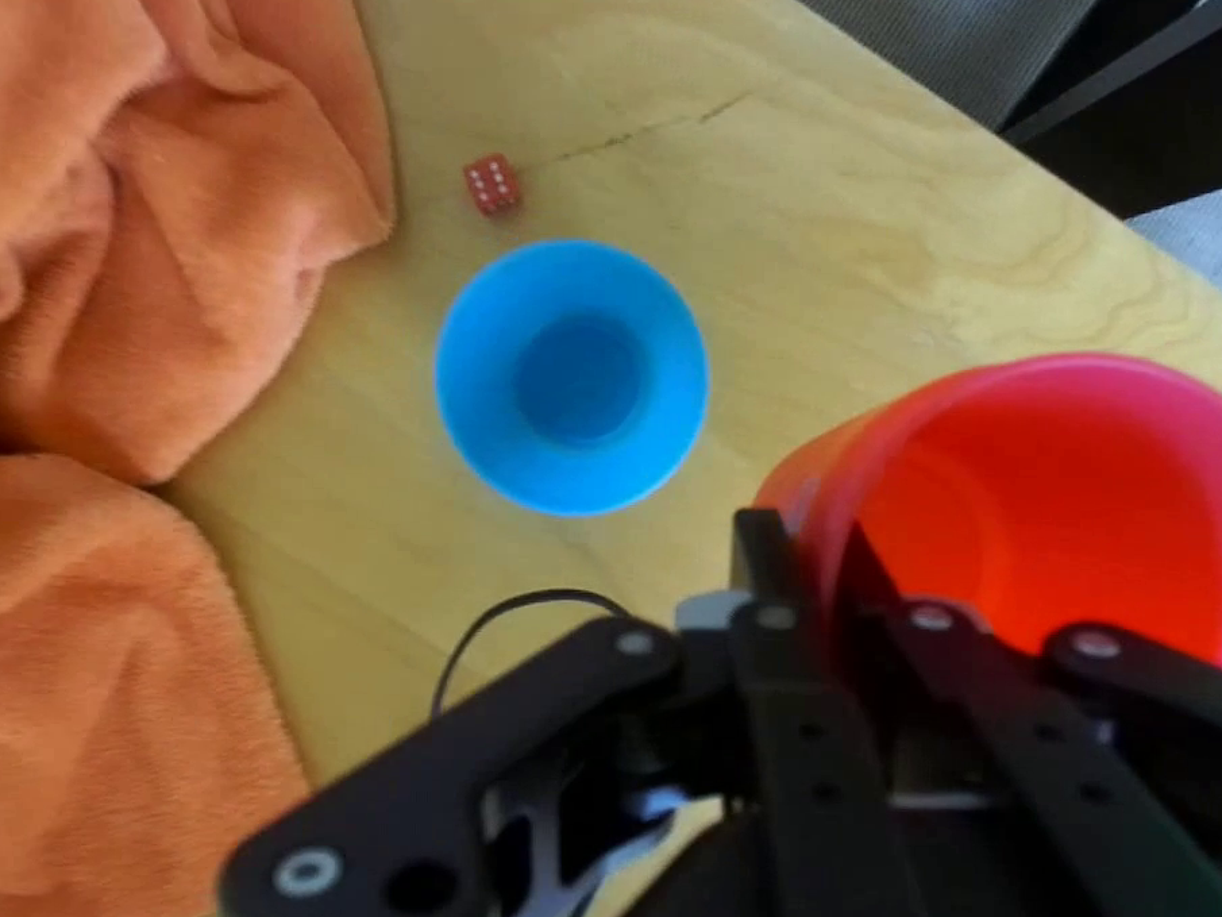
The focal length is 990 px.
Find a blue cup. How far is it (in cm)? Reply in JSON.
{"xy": [571, 354], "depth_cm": 35.6}
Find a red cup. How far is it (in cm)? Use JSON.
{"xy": [1064, 489], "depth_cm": 20.2}
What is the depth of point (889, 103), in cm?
35.0
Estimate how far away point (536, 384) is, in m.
0.357
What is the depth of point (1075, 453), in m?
0.194
